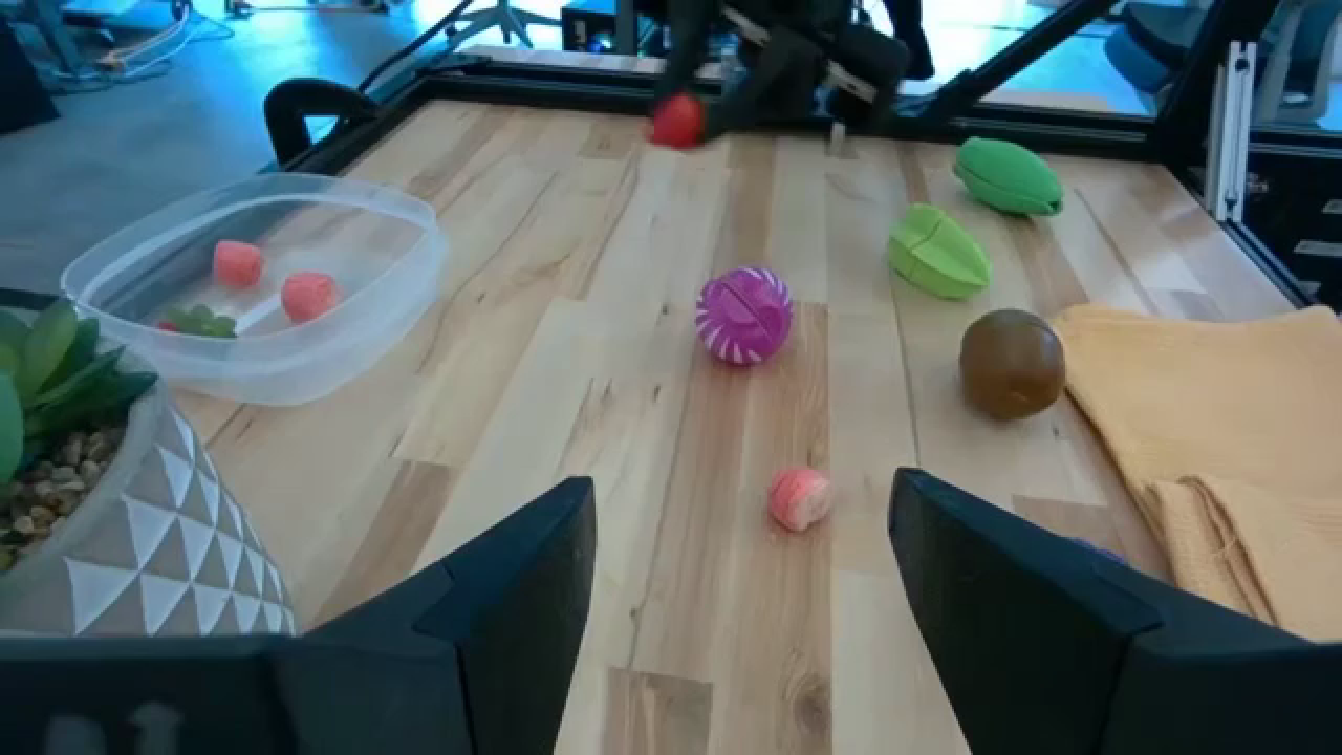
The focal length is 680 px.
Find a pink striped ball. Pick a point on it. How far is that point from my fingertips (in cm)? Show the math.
Where the fingertips would meet: pixel (740, 503), depth ~ 11.0 cm
Pink striped ball: pixel (743, 317), depth ~ 36.9 cm
Ahead = object depth - fingertip depth = 36.9 - 11.0 = 25.9 cm
Right of the fingertips ~ 2.6 cm
Down from the fingertips ~ -5.5 cm
Total distance = sqrt(ahead**2 + right**2 + down**2) = sqrt(25.9**2 + 2.6**2 + (-5.5)**2) = 26.6 cm
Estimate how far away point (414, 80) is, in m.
0.689
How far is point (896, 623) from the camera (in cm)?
27.5
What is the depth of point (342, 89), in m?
0.591
